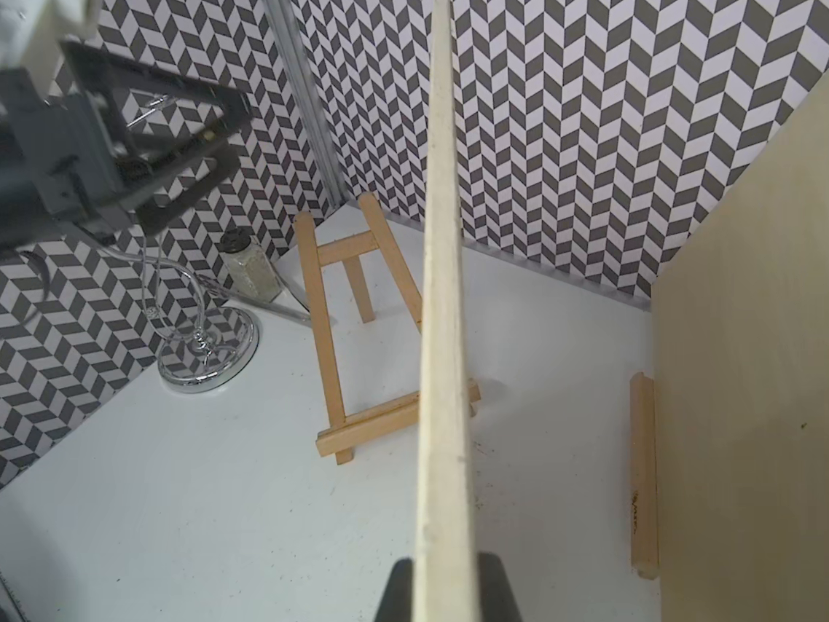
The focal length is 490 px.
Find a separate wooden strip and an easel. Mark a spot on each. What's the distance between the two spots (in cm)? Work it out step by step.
Separate wooden strip: pixel (640, 386), depth ≈ 54.3 cm
Easel: pixel (383, 419), depth ≈ 54.8 cm
Difference across the image ≈ 28.6 cm
Depth difference = 54.8 - 54.3 = 0.5 cm
Straight-line distance = √(difference across the image² + depth difference²) = √(28.6² + 0.5²) = 28.6 cm
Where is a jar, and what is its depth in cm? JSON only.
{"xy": [247, 261], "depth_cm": 76.7}
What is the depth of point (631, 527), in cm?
47.3
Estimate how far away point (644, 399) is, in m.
0.531
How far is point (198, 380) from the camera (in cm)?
68.6
